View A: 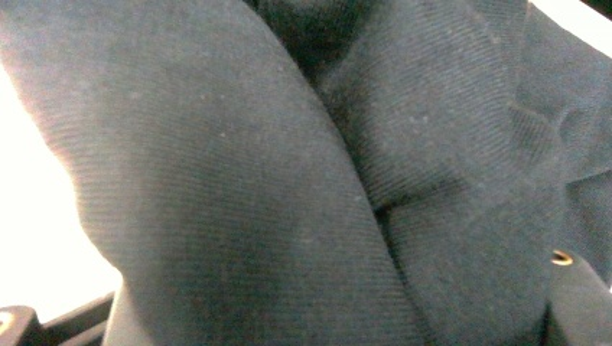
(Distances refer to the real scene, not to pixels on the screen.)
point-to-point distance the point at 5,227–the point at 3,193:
18 mm.
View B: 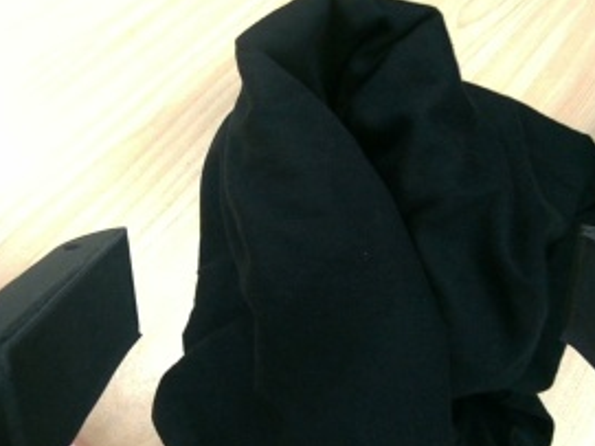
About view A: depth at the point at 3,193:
169 mm.
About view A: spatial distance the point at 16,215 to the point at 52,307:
54 mm.
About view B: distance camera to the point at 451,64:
176 mm.
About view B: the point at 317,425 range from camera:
142 mm.
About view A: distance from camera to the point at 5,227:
165 mm.
